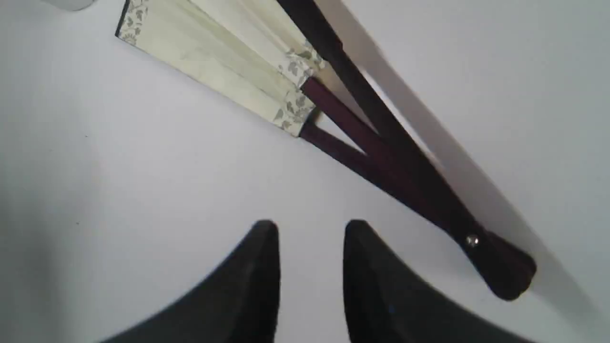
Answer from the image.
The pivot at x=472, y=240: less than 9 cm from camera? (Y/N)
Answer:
N
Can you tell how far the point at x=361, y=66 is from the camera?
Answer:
about 22.8 cm
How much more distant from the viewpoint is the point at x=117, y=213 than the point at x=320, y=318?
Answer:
about 10.7 cm
